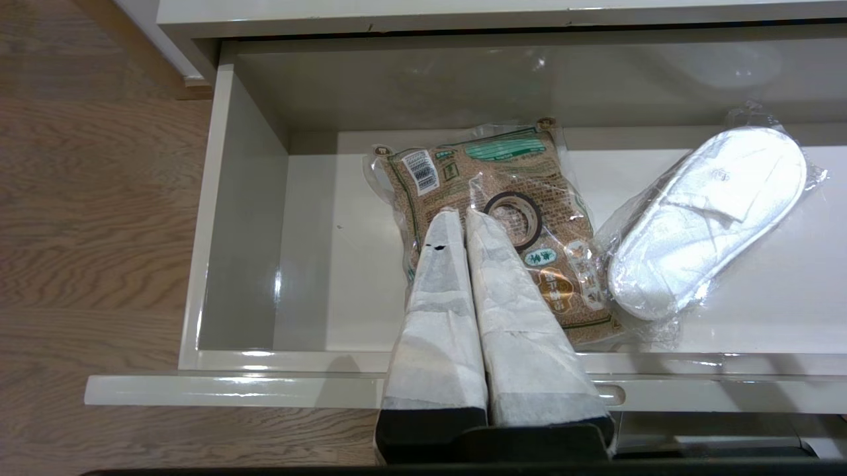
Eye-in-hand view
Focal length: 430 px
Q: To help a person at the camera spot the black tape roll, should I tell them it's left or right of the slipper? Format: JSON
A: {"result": "left"}
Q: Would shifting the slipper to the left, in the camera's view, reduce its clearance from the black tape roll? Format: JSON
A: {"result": "yes"}
